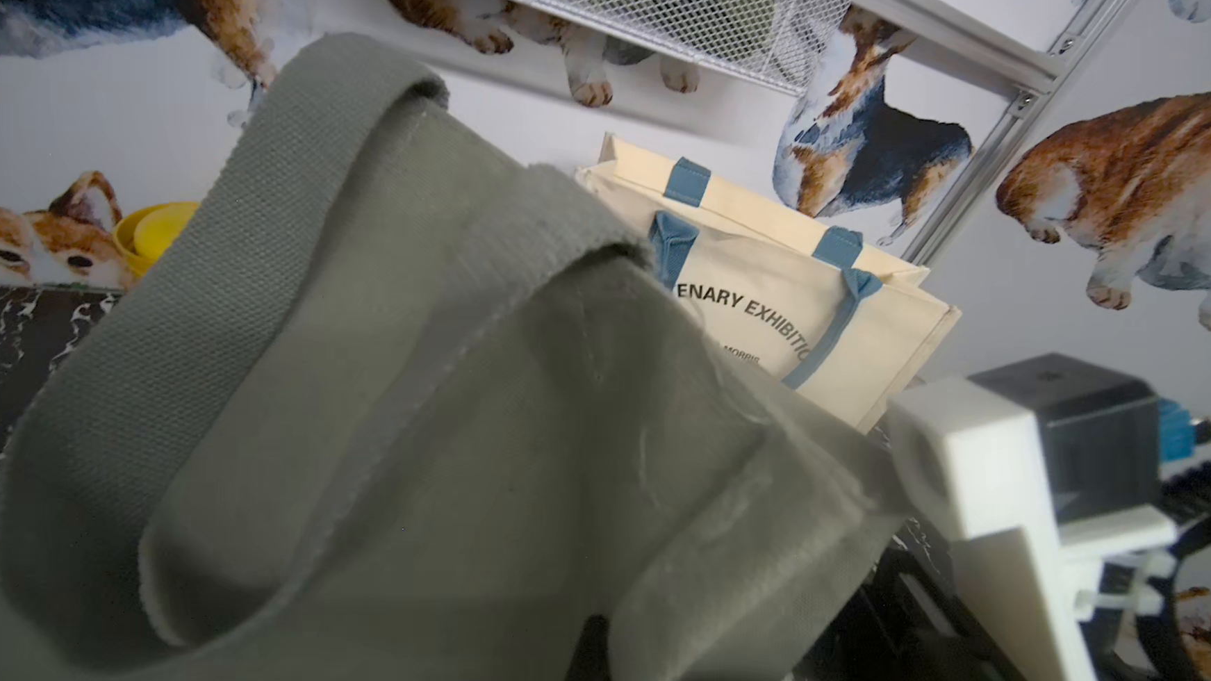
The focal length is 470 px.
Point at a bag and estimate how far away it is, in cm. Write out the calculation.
Pixel: (823, 310)
Edges: (588, 167), (920, 366)
Apparent size = √((920 - 588)² + (366 - 167)²) = 387 px
Physical size ≈ 33.2 cm
Distance = focal length × physical size / apparent size = 470 × 33.2 / 387 = 40.3 cm
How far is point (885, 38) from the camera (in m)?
0.531
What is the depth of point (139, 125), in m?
0.387
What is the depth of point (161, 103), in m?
0.381
